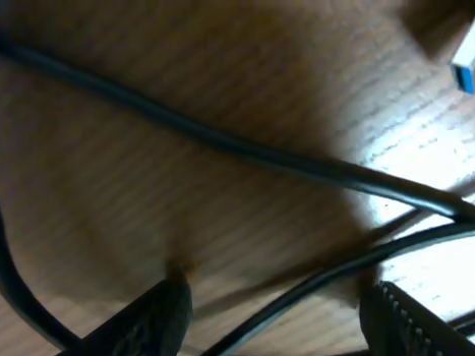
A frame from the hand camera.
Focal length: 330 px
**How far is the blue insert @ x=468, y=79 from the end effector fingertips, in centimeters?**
Approximately 7.3 cm.

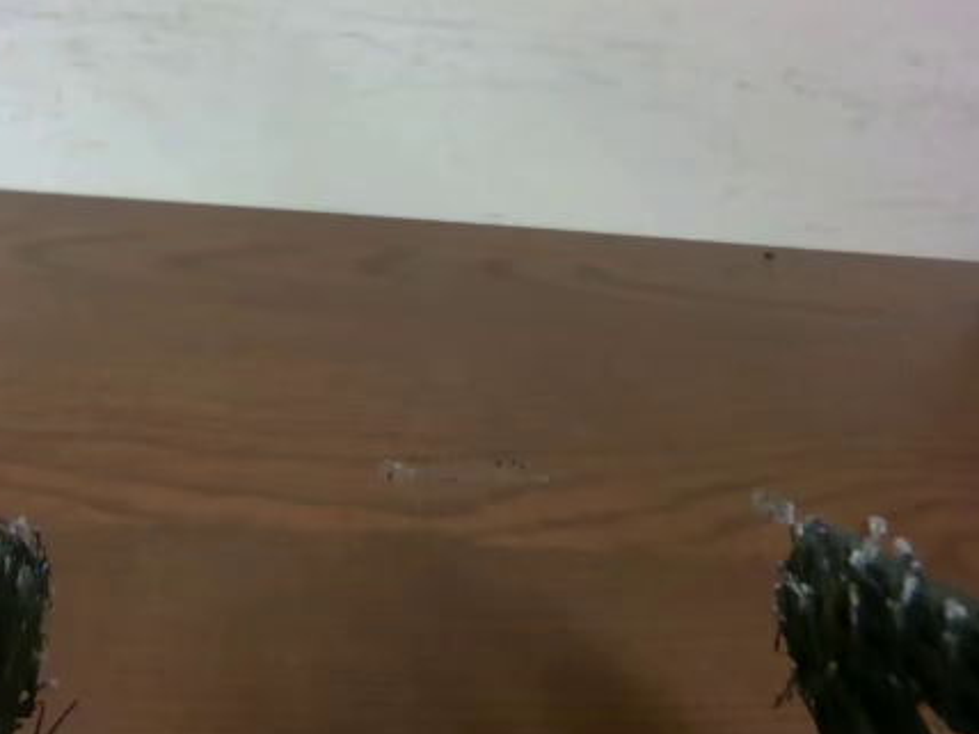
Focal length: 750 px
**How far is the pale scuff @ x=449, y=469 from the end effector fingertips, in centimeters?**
Approximately 27.0 cm.

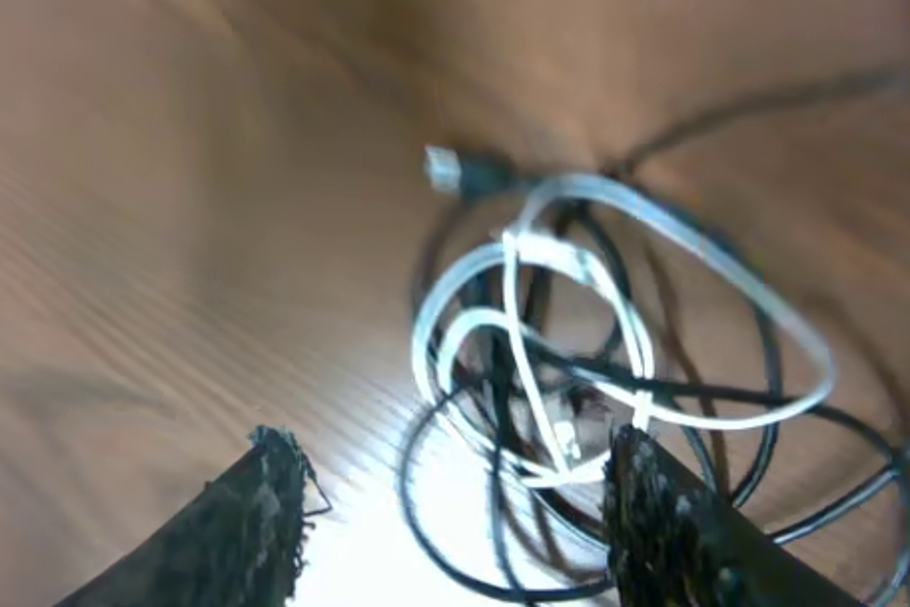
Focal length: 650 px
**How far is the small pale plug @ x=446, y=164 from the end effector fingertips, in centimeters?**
Approximately 20.4 cm.

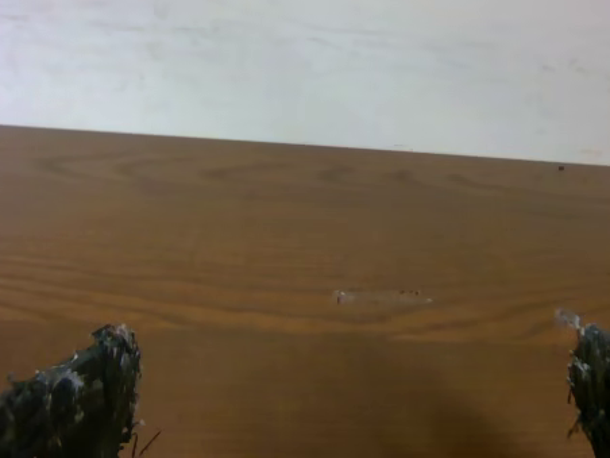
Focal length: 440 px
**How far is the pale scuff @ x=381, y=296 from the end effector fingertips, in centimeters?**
Approximately 27.1 cm.

